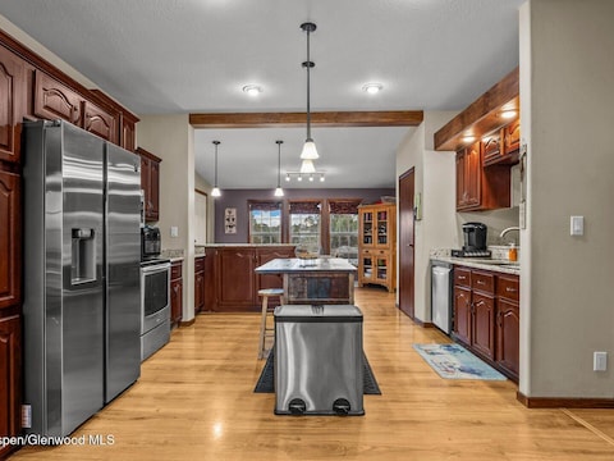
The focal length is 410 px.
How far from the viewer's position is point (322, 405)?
255 centimetres

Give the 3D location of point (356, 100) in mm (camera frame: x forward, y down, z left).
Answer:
(4584, -1427, -533)

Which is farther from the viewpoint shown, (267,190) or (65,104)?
(267,190)

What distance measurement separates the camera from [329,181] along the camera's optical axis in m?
9.86

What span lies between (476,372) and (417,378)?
536mm

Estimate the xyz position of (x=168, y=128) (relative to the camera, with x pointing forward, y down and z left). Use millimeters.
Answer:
(5040, -1257, 1722)

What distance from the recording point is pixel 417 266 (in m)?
5.11

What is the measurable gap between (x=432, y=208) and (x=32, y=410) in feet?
14.1

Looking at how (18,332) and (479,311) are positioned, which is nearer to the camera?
(18,332)

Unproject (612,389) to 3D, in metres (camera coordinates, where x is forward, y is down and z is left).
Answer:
(2.73, 1.01, -1.93)

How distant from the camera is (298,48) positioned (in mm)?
3288

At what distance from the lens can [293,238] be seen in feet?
34.6

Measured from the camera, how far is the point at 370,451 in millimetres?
2134

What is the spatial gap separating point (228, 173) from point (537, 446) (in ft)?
25.5

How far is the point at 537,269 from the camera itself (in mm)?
2723

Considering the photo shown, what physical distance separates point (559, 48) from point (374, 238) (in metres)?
6.64

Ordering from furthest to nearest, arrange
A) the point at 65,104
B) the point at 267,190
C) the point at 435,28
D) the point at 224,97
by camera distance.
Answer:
the point at 267,190
the point at 224,97
the point at 435,28
the point at 65,104

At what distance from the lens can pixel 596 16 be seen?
2.75 metres

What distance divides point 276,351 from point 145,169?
2952mm

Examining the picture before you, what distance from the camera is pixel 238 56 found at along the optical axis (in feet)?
11.3

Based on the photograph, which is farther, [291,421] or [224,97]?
[224,97]

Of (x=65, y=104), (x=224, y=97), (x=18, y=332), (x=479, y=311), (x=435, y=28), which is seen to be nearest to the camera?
(x=18, y=332)

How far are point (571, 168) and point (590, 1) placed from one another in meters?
1.07
